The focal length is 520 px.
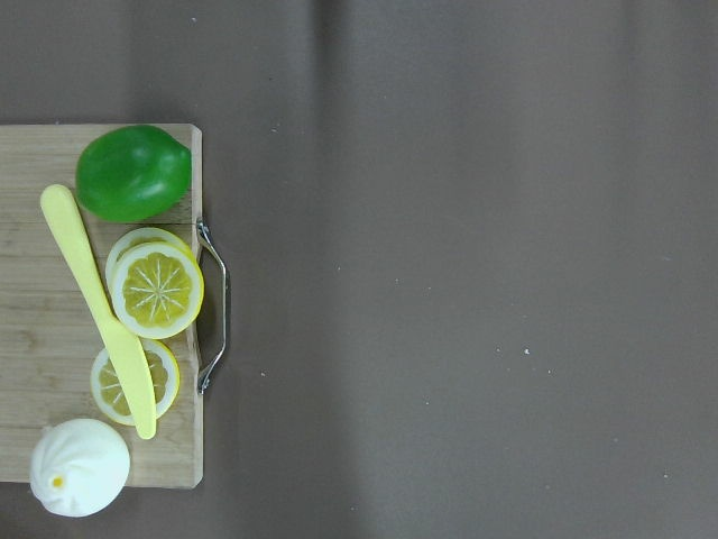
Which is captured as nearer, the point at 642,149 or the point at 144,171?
the point at 144,171

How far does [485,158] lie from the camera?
0.344m

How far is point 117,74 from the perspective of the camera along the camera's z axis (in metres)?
0.352

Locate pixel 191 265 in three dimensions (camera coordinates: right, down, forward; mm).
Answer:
(-105, -1, 322)

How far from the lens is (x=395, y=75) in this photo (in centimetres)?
34.4

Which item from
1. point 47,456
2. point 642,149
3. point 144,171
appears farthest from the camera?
point 642,149

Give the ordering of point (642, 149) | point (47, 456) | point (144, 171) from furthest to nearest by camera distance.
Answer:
point (642, 149) → point (47, 456) → point (144, 171)

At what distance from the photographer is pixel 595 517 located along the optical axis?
0.348 meters

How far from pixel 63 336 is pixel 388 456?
0.232 meters

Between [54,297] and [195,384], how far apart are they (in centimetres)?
11.0

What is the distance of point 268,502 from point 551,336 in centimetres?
22.3

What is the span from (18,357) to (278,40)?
27.4 centimetres

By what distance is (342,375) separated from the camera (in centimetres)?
35.2

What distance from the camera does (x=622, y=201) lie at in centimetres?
34.1

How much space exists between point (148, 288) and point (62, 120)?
13.8cm

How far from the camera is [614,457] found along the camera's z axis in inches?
13.64

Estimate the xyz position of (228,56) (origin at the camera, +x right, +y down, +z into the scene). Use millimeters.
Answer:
(-89, -142, 349)

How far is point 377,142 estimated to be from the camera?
0.346 metres

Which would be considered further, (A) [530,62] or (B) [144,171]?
(A) [530,62]

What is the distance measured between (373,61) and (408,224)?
111mm

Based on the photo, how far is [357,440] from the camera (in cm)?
35.4

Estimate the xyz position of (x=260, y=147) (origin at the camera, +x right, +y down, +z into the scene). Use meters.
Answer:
(-0.067, -0.081, 0.350)

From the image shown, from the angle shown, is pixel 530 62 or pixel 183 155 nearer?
pixel 183 155
